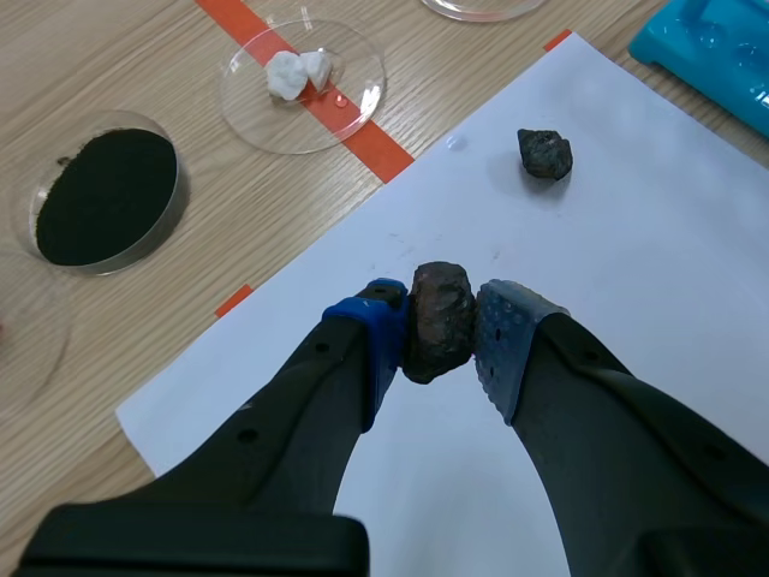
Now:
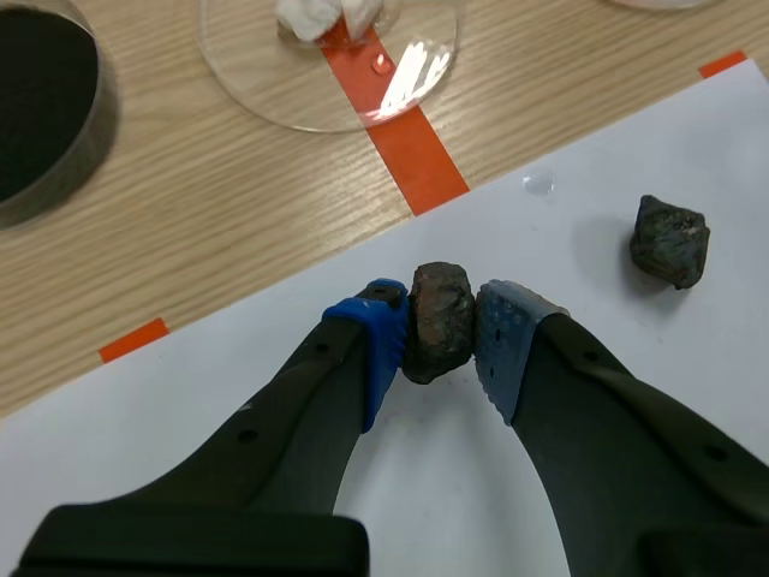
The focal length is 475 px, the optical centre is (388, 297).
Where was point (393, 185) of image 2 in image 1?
[367, 170]
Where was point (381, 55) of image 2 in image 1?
[339, 96]
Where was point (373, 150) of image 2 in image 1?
[349, 153]
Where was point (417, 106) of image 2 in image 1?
[369, 119]
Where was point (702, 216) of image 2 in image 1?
[555, 132]
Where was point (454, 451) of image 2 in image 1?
hidden
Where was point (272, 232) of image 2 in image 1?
[300, 217]
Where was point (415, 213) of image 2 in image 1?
[384, 182]
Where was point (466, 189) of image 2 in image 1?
[413, 159]
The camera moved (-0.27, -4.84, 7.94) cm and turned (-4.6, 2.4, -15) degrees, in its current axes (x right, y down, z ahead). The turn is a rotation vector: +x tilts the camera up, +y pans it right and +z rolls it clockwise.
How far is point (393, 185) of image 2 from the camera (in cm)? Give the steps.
In image 1: (367, 170)
Lens distortion: small
With the camera's turn undone = (367, 170) rotated by (4.6, -2.4, 15) degrees = (386, 125)
Shift in y = 125 - 185 = -60 px
Pixels from centre = 125 - 297 = -172 px
Depth = (focal length * move down - pixels from centre * move ahead) / shift = (475 * (-4.84) - (-172) * 7.94) / (-60) = (-2299 - (-1365.68)) / (-60) = -933.32 / (-60) = 15.6 cm
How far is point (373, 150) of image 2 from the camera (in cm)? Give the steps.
In image 1: (349, 153)
Lens distortion: small
With the camera's turn undone = (349, 153) rotated by (4.6, -2.4, 15) degrees = (373, 102)
Shift in y = 102 - 150 = -48 px
Pixels from centre = 102 - 297 = -195 px
Depth = (focal length * move down - pixels from centre * move ahead) / shift = (475 * (-4.84) - (-195) * 7.94) / (-48) = (-2299 - (-1548.3)) / (-48) = -750.7 / (-48) = 15.6 cm
